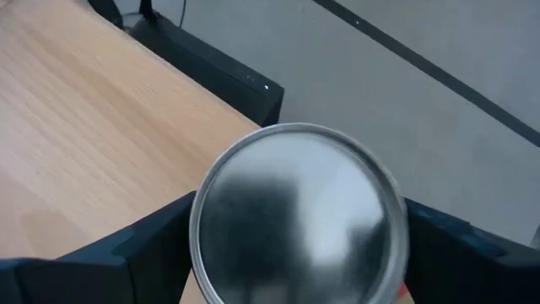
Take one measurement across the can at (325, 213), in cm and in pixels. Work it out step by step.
True span: about 6.6 cm
Endpoints: (191, 213), (405, 213)
Apparent span = 405 - 191 = 214 px
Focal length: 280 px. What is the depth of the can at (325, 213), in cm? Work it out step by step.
Distance from the camera = focal length * true span / apparent span = 280 * 6.6 / 214 = 8.6 cm
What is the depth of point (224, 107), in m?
0.200
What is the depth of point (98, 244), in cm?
6.5
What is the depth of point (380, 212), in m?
0.087
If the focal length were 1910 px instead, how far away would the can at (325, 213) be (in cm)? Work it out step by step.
Distance from the camera = focal length * true span / apparent span = 1910 * 6.6 / 214 = 58.9 cm
